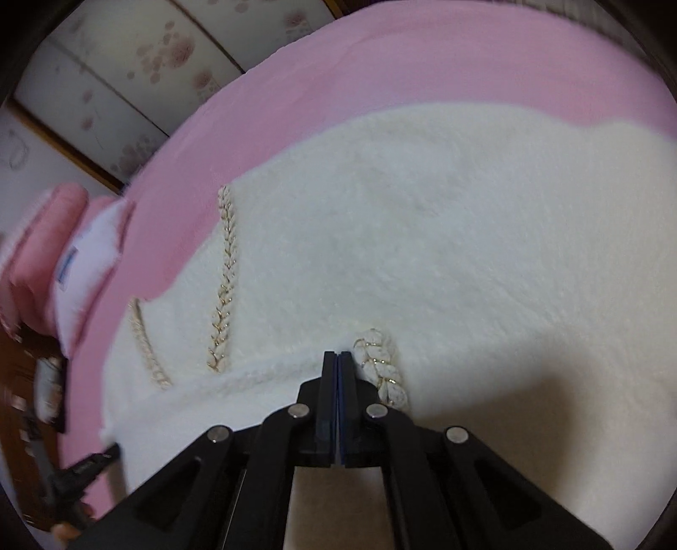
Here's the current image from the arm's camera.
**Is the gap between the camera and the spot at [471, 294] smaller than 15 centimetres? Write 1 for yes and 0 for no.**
1

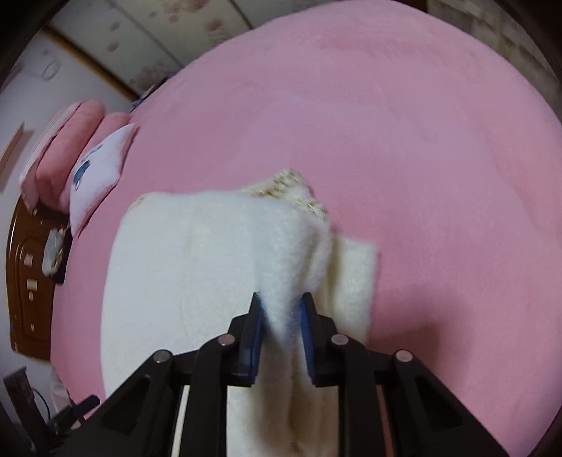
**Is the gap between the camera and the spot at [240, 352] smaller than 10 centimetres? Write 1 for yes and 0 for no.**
1

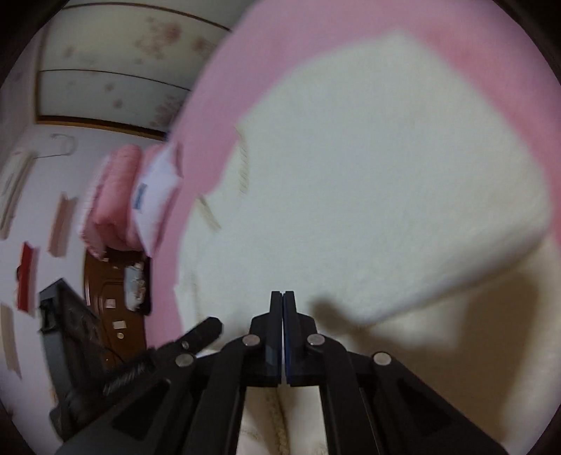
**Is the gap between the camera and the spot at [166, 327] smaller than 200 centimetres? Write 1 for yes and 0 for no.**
1

